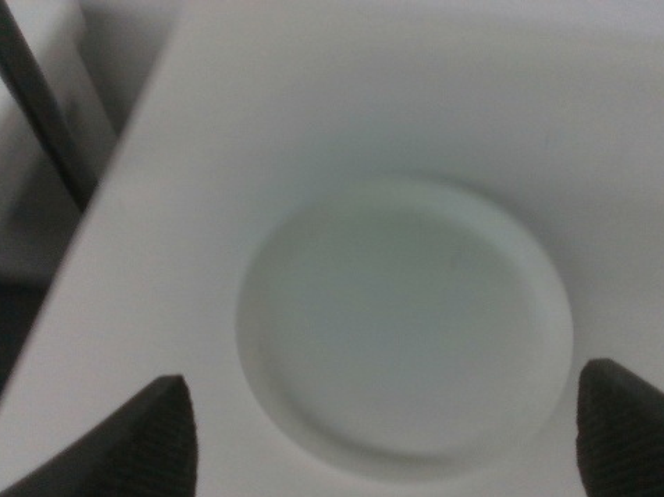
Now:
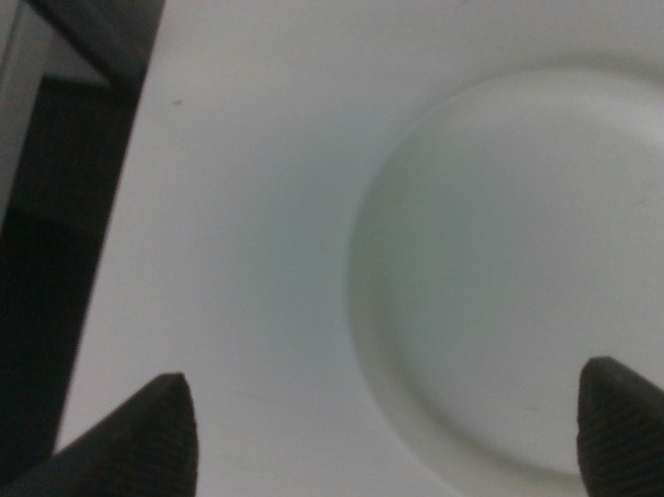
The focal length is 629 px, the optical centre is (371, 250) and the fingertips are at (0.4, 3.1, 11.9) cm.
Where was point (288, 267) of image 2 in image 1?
[198, 314]
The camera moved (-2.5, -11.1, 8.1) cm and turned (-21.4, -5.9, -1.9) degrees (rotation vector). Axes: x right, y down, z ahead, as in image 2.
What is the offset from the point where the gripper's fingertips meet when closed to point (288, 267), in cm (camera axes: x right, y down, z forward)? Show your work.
Same point in image 1: (198, 314)
Lens distortion: small
Corrected for the turn = (198, 314) rotated by (21.4, 5.9, 1.9) degrees = (264, 71)
Shift in y = 71 - 267 = -196 px
Pixels from centre = 71 - 250 = -179 px
Depth = (focal length * move down - pixels from centre * move ahead) / shift = (629 * (-11.1) - (-179) * 8.1) / (-196) = (-6981.9 - (-1449.9)) / (-196) = -5532 / (-196) = 28.2 cm
Right of the camera = (x - centre x) * depth / focal length = (288 - 371) * 28.2 / 629 = -3.7 cm
Down from the camera = (y - centre y) * depth / focal length = (267 - 250) * 28.2 / 629 = 0.8 cm
Offset = (right, down, depth) - fingertips = (-3.7, 0.8, 28.2) - (0.4, 3.1, 11.9) = (-4.1, -2.3, 16.3) cm
Would closing now pinch that exact spot? no
